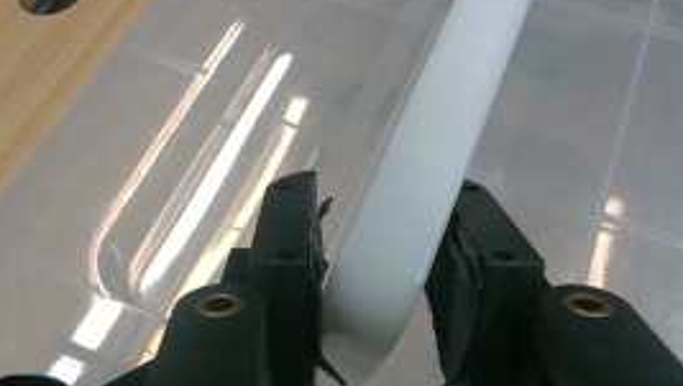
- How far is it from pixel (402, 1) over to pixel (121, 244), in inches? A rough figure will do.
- ~10 in.
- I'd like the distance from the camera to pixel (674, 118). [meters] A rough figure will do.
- ~0.35 m.
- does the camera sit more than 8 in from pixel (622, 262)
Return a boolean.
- True
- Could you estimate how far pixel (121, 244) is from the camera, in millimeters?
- ~320 mm.
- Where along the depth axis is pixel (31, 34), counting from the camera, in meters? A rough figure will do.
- ~0.40 m.
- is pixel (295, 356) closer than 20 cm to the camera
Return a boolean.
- True
